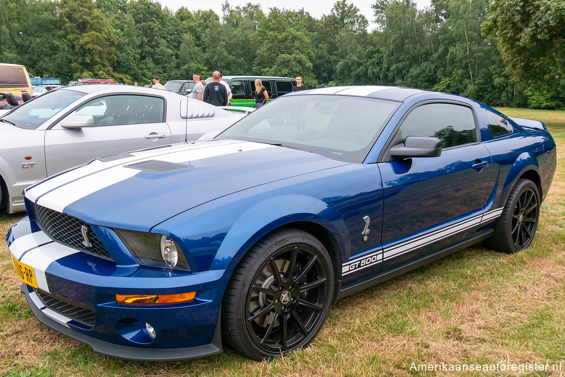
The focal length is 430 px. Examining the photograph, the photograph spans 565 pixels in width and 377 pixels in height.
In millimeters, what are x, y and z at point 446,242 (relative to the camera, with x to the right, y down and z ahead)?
(1227, 405, 3215)

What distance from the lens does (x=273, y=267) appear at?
7.01 ft

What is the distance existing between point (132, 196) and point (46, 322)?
2.52ft

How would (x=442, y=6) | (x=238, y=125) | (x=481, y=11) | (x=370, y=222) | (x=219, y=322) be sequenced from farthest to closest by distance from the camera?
1. (x=442, y=6)
2. (x=481, y=11)
3. (x=238, y=125)
4. (x=370, y=222)
5. (x=219, y=322)

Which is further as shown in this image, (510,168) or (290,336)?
(510,168)

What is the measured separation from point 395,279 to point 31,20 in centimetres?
6645

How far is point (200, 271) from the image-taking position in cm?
190

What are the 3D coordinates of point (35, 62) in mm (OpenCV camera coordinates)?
(-31694, -16174, 55375)

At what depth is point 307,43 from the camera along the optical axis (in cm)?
6788

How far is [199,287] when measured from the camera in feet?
6.16

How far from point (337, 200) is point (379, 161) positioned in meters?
0.50

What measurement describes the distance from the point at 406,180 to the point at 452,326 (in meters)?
0.94

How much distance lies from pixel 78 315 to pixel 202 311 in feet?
2.07

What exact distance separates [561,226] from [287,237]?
398 centimetres

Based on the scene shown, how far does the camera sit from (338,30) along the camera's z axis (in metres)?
79.6

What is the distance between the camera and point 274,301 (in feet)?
7.13

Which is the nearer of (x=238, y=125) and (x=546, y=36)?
(x=238, y=125)

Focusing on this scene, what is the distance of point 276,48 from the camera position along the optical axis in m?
65.0

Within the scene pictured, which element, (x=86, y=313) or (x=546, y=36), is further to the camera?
(x=546, y=36)

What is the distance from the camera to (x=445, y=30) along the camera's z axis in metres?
51.0

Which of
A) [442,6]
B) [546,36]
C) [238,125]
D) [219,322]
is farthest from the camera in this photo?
[442,6]

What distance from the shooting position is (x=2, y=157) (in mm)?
4340

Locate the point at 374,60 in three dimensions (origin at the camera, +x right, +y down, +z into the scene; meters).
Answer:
(12.91, -17.95, 60.38)
